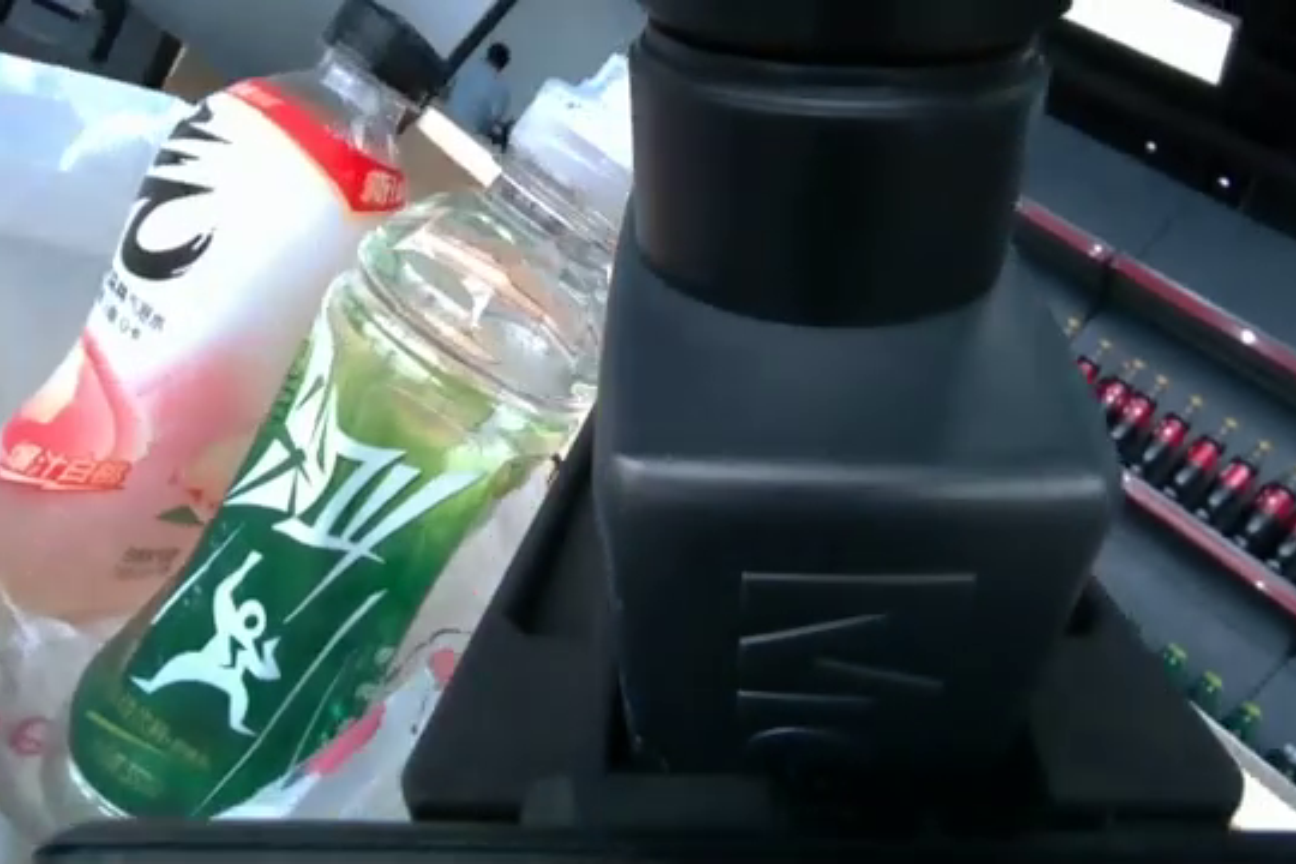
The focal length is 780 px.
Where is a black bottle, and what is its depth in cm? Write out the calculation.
Location: (1189, 481)
Opposite edges: (1176, 498), (1232, 420)
Apparent span = √((1232 − 1176)² + (498 − 420)²) = 96 px
Actual span ≈ 24.5 cm
Distance from the camera = focal length × actual span ÷ apparent span = 780 × 24.5 ÷ 96 = 199.1 cm
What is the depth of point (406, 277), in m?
0.179
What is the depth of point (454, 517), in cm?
19.4
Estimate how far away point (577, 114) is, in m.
0.184
